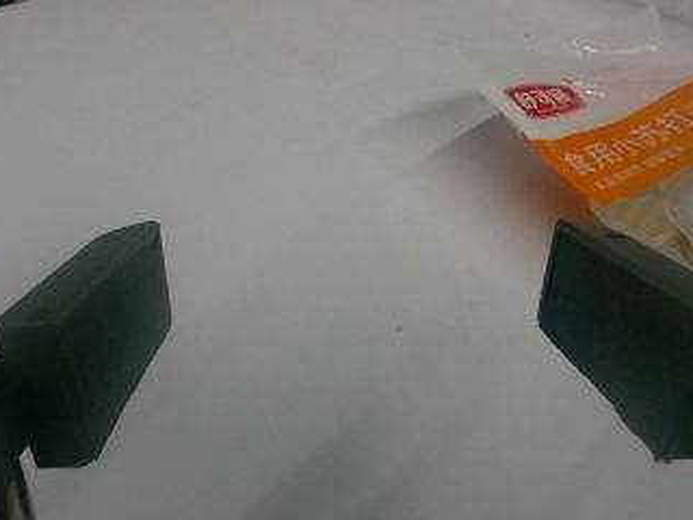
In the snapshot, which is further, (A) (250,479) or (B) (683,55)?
(B) (683,55)

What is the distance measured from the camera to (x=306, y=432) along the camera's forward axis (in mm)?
141

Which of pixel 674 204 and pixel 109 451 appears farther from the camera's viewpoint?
pixel 674 204

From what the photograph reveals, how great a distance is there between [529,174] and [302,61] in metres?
0.159

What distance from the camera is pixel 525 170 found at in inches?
8.93

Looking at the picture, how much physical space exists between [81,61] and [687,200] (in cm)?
33.8

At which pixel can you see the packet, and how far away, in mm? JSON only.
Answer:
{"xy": [657, 163], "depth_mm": 198}

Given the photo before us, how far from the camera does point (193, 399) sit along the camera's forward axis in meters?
0.147

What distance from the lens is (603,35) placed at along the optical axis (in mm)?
311

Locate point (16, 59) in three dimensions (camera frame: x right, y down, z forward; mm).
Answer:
(-216, -131, 296)

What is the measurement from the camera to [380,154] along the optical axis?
23.3 centimetres

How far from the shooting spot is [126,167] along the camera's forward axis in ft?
0.731

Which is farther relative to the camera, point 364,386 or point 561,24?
point 561,24

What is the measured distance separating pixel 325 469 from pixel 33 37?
35.4 centimetres

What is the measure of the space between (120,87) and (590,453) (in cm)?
29.2

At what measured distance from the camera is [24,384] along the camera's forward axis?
0.065 meters

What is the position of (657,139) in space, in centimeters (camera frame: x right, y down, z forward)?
(13.2, -5.1, 20.5)

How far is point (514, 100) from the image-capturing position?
212 mm
